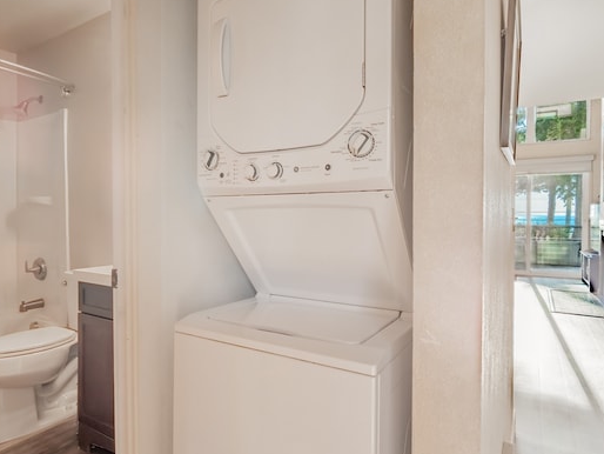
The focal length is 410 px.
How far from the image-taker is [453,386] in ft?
2.76

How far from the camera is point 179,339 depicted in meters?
1.23

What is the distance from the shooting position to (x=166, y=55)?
4.37 ft

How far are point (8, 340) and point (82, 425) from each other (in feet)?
2.20

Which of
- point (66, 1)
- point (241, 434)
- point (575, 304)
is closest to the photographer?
point (241, 434)

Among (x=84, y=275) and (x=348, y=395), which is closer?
(x=348, y=395)

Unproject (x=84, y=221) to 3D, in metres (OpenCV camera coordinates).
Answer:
(-1.46, -0.03, 2.69)

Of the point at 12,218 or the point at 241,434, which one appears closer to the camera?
the point at 241,434

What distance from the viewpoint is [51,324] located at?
2.85 metres

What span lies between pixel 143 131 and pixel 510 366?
2245 mm

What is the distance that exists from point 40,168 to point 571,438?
381 cm

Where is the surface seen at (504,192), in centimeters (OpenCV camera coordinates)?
(81, -14, 166)

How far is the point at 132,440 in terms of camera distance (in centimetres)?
125

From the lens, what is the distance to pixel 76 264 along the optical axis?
108 inches

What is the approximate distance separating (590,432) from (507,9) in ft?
7.21

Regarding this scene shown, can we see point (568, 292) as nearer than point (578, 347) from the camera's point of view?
No

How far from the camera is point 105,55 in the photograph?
2.59m

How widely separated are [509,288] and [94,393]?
2192 millimetres

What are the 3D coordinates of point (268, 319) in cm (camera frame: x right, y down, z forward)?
(-10, 28, 123)

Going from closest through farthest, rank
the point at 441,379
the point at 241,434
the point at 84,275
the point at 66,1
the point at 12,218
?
the point at 441,379, the point at 241,434, the point at 84,275, the point at 66,1, the point at 12,218

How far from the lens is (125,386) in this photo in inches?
49.7

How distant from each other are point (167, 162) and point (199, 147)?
11 centimetres

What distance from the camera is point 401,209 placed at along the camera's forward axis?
107cm
